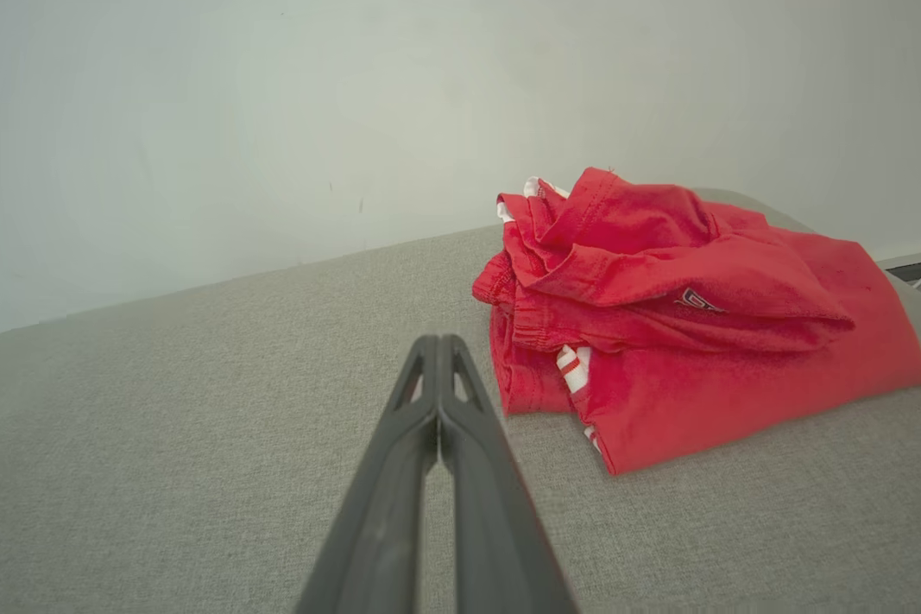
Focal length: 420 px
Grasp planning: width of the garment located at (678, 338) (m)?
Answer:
roughly 0.138 meters
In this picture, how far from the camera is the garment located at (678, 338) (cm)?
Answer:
roughly 21.0 centimeters
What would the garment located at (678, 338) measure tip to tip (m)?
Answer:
roughly 0.228 meters
